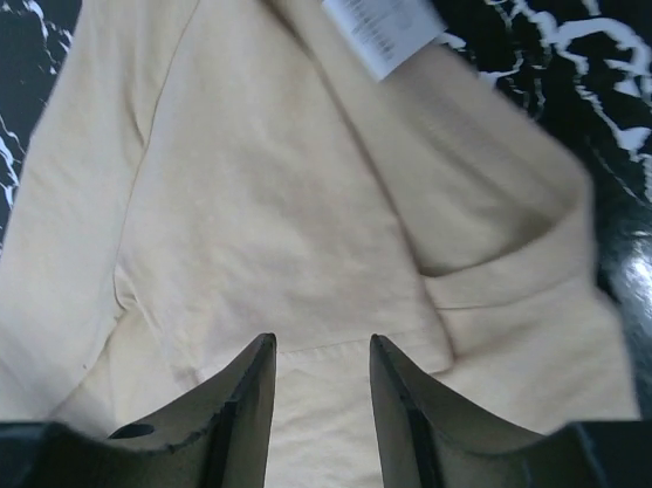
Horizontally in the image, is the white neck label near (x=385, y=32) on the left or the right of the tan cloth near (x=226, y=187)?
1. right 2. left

1

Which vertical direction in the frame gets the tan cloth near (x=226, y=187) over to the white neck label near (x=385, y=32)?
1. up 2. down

1

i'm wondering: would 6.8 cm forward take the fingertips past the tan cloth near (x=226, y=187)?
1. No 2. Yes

1

